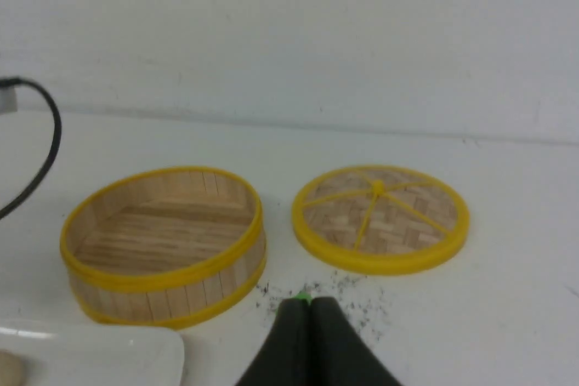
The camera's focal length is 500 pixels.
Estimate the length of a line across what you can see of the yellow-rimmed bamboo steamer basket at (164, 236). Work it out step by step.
Actual span ≈ 20.4 cm
Edges: (65, 262), (264, 236)
Span in pixels = √((264 − 65)² + (262 − 236)²) = 201 px
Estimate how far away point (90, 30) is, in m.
0.921
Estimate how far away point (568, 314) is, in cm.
48.5
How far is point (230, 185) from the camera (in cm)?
62.7
